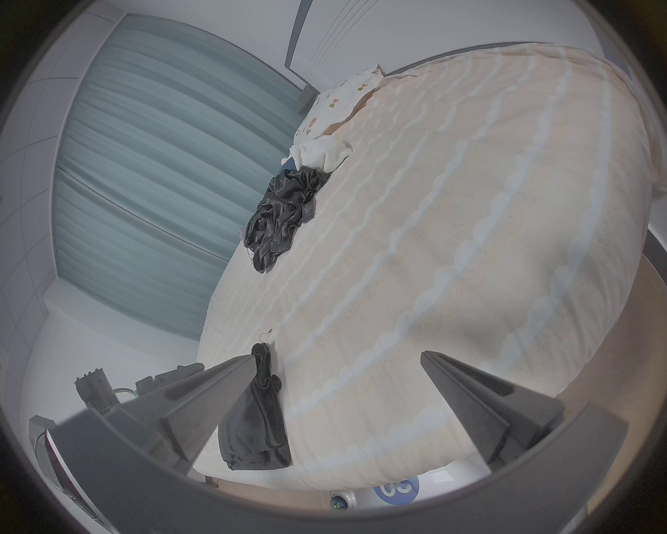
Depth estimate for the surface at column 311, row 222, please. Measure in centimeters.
about 40.6 cm
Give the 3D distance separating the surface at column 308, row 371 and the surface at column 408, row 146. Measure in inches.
about 14.8 in
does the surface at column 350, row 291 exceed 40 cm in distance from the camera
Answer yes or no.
no
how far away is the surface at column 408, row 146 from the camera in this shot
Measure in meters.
about 0.250 m
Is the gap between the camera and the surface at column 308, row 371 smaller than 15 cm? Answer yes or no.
no
